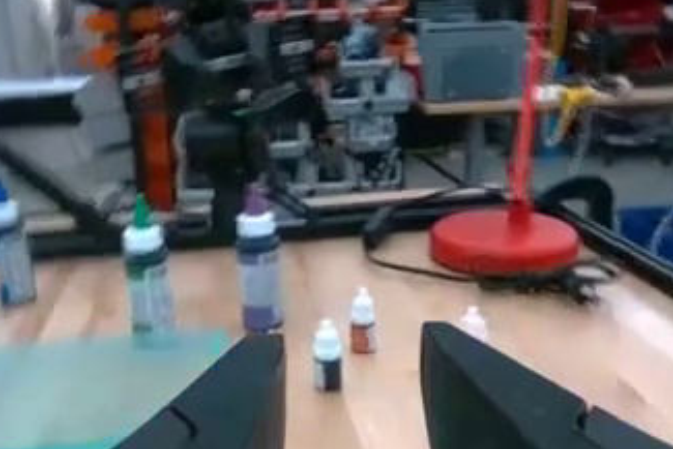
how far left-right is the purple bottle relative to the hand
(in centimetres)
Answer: 3.8 to the left
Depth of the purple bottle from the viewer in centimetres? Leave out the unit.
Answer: 51.7
